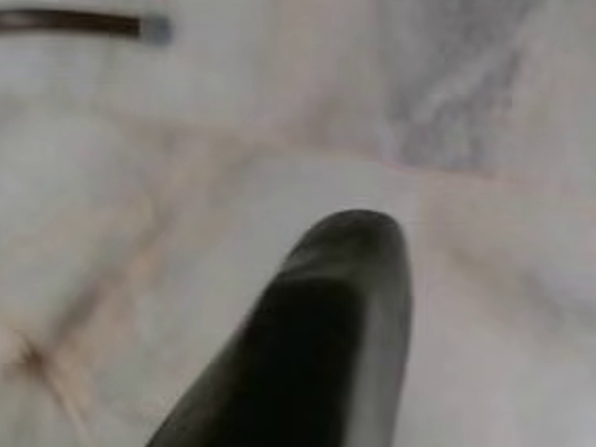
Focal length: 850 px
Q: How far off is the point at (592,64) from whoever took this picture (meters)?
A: roughly 0.663 m
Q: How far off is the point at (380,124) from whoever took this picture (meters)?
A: roughly 0.708 m
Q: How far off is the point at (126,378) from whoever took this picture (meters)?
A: roughly 0.730 m
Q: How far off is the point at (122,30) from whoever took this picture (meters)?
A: roughly 0.781 m
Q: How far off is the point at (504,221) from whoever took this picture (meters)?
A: roughly 0.659 m
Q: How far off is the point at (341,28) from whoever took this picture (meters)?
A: roughly 0.745 m
